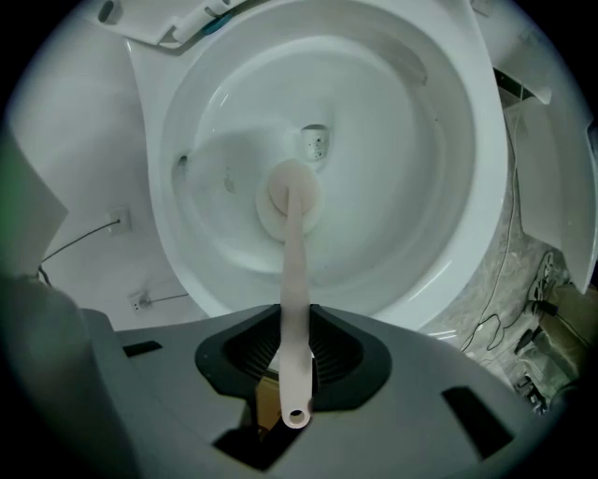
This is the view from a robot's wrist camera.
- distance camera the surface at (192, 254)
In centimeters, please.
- The surface at (192, 254) sits about 15.5 cm away.
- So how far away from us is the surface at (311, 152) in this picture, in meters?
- 0.318 m.
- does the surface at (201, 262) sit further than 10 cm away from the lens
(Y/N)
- Y
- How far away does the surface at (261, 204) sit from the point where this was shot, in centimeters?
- Looks like 19.8 cm.
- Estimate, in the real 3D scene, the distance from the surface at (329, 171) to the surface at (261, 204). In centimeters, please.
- About 13.2 cm.
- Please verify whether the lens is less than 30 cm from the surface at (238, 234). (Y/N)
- Y
